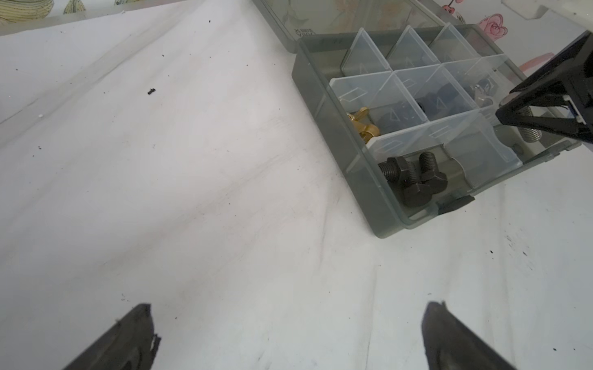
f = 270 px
Give the depth of the surface at (x=248, y=69) relative to the camera. 29.2 centimeters
Tell me how far it is between the surface at (x=490, y=293) and the surface at (x=356, y=155). 16.9 centimeters
Given the surface at (x=210, y=315) and the surface at (x=138, y=112), return the one closer to the camera. the surface at (x=210, y=315)
Looking at this photo, what's the depth of the surface at (x=43, y=64)? 22.7 centimeters
For this photo, is the surface at (x=490, y=293) or the surface at (x=1, y=222) closer to the camera? the surface at (x=1, y=222)
I want to know how far the surface at (x=356, y=155) is from the camera. 23.4 centimeters
